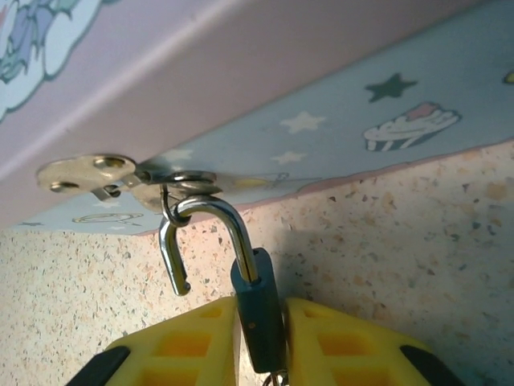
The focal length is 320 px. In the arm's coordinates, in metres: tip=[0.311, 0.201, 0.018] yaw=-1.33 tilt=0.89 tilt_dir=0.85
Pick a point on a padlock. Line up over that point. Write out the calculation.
Padlock: at (259, 322)
Spot straight below the gripper: (262, 313)
Error right in the image ≈ 0.004 m
Error up in the image ≈ -0.002 m
Image right, in the arm's axes = (cos(yaw), sin(yaw)) = (cos(-1.33), sin(-1.33)) = (0.238, -0.971)
Image up, in the arm's axes = (-sin(yaw), cos(yaw)) = (0.971, 0.238)
Move = error right × image right + error up × image up = 0.004 × (0.238, -0.971) + (-0.002) × (0.971, 0.238) = (-0.001, -0.004) m
New position = tip + move = (0.311, 0.201) + (-0.001, -0.004) = (0.310, 0.197) m
Length of the move = √((-0.001)² + (-0.004)²) = 0.004 m
Already lined up (within 0.02 m)? 0.004 < 0.02, so yes
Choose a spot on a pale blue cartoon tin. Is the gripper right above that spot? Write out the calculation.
Pale blue cartoon tin: at (361, 104)
Spot straight below the gripper: (262, 313)
Error right in the image ≈ 0.043 m
Error up in the image ≈ 0.039 m
Image right, in the arm's axes = (cos(yaw), sin(yaw)) = (cos(-1.33), sin(-1.33)) = (0.238, -0.971)
Image up, in the arm's axes = (-sin(yaw), cos(yaw)) = (0.971, 0.238)
Move = error right × image right + error up × image up = 0.043 × (0.238, -0.971) + 0.039 × (0.971, 0.238) = (0.048, -0.032) m
New position = tip + move = (0.311, 0.201) + (0.048, -0.032) = (0.359, 0.169) m
Length of the move = √(0.048² + (-0.032)²) = 0.058 m
Lined up (within 0.02 m)? 0.058 ≥ 0.02, so no
